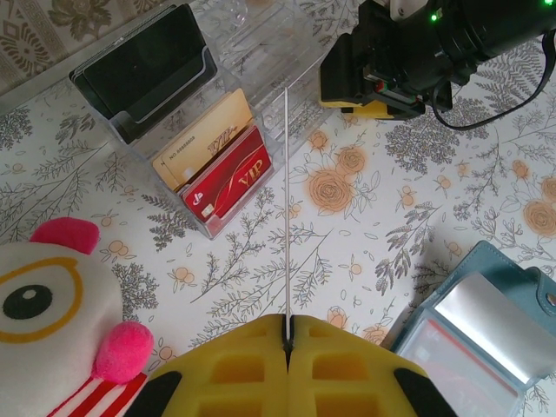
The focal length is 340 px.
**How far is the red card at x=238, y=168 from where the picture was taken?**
The red card at x=238, y=168 sits 0.281 m from the camera.

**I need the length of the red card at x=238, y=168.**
Measured along its longest side, the red card at x=238, y=168 is about 0.084 m.

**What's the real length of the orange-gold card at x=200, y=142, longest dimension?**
At full length, the orange-gold card at x=200, y=142 measures close to 0.091 m.

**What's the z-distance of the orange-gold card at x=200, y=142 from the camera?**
Judging by eye, the orange-gold card at x=200, y=142 is 0.257 m from the camera.

